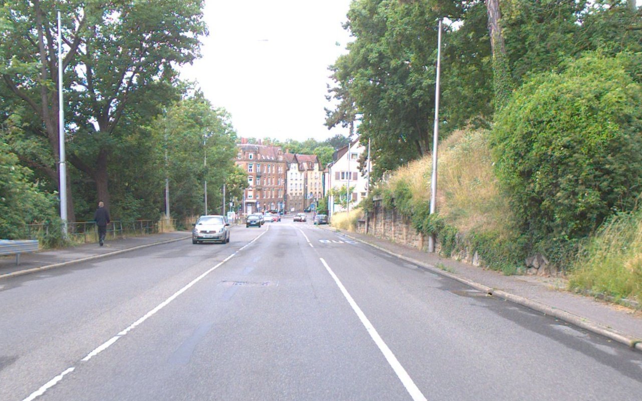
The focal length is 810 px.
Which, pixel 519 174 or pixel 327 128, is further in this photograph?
pixel 327 128

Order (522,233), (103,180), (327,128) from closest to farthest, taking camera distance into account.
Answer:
1. (522,233)
2. (103,180)
3. (327,128)

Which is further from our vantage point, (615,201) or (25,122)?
(25,122)

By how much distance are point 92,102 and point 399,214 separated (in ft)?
56.7

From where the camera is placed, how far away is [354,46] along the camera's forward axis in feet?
171

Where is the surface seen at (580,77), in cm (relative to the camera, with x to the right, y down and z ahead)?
(609, -274, 1927)

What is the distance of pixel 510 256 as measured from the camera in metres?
22.3

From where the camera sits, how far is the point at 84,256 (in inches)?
1069

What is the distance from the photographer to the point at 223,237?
4301cm

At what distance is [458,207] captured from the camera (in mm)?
29761

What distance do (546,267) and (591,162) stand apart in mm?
3066

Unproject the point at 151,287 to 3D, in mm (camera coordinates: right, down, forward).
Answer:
(-3499, 1710, 16569)

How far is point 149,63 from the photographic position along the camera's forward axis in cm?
4025

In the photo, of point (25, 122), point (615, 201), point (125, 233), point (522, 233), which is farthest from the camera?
point (125, 233)

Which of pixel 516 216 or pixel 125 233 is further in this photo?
pixel 125 233

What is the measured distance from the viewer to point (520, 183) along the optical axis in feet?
66.9

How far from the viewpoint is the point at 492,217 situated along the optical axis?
82.8ft

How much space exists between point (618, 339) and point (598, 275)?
4996 millimetres

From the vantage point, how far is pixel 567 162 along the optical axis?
1955 centimetres

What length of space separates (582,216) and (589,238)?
6.09 feet

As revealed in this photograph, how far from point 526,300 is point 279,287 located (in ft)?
16.3

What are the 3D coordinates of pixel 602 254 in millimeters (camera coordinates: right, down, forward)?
(5343, 973, 15532)

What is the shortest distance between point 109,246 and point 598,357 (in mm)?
27593
